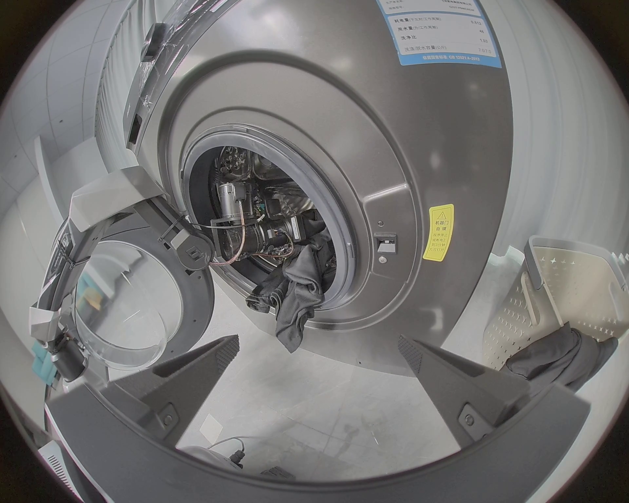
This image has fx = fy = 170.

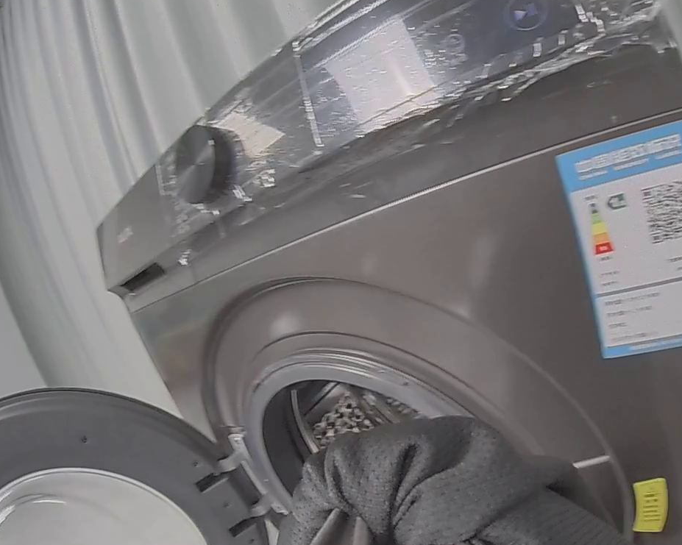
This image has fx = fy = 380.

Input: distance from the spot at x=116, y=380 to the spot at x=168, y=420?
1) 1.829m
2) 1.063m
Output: 1)
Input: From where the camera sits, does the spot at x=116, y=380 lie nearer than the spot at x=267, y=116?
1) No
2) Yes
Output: 1)
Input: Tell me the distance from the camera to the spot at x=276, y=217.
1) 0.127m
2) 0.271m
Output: 2)
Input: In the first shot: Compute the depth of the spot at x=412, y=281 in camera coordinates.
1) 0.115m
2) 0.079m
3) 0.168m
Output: 3)
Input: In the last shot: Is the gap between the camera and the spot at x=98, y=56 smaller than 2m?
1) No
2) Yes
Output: 2)
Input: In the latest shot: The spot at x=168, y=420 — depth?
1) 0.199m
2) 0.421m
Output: 2)
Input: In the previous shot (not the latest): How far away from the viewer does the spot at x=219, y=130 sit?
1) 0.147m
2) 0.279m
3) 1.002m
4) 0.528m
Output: 1)
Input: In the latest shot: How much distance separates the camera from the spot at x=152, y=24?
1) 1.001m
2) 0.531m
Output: 1)
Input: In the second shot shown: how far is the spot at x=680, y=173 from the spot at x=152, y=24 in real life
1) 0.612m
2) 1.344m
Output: 2)
